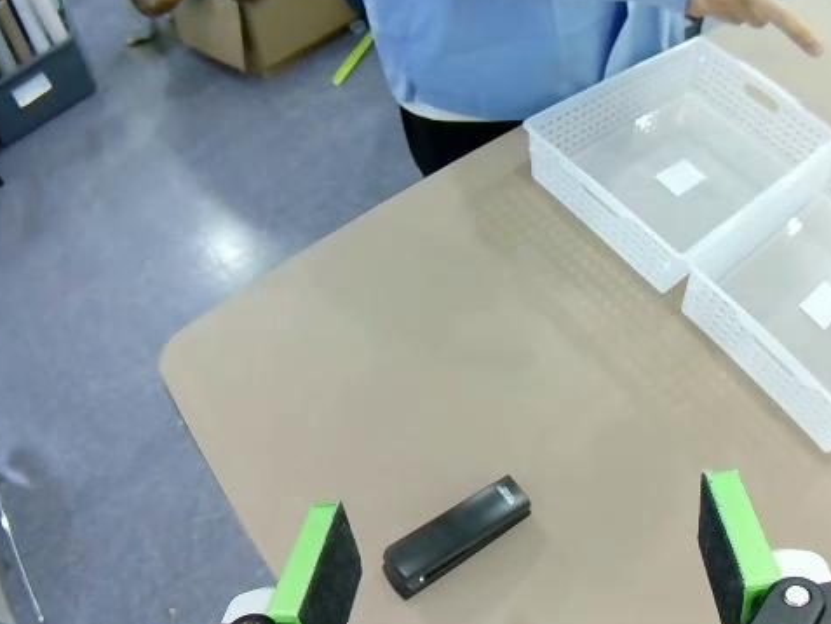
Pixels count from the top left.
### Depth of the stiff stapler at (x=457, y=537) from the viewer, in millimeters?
433 millimeters

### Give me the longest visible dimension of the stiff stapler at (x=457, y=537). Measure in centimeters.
11.8 centimeters

